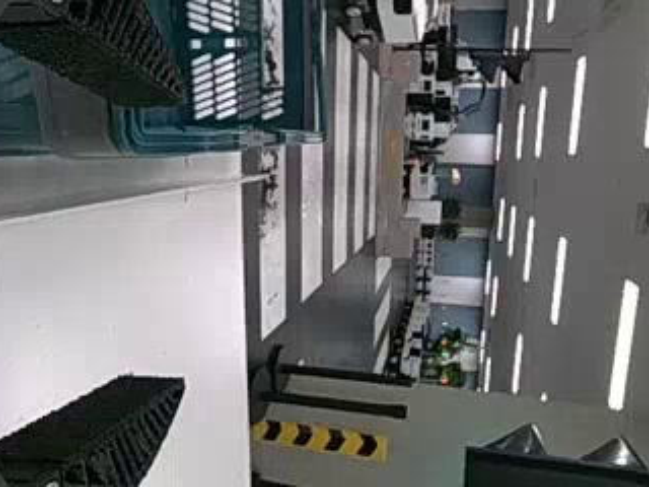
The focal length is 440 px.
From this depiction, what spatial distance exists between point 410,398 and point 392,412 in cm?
61.4

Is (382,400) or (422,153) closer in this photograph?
(382,400)

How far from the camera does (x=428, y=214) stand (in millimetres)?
10527

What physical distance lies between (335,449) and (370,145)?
4033mm

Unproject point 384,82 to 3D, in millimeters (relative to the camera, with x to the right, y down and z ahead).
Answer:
(890, -2381, 6419)

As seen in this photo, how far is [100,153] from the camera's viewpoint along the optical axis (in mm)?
194

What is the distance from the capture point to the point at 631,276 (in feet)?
12.109

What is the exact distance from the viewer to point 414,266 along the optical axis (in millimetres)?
12019

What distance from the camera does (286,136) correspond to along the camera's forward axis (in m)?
0.368

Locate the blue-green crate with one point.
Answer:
(157, 132)

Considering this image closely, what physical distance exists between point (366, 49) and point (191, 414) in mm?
5224

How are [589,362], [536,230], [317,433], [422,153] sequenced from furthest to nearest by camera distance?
[422,153], [536,230], [589,362], [317,433]

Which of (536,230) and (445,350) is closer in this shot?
(536,230)

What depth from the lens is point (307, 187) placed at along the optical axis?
3325mm

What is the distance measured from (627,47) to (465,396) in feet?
12.395

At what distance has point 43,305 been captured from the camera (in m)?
0.342

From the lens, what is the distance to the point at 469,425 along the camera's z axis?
8.566 ft

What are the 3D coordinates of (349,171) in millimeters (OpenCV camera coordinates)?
(275, -759, 4628)
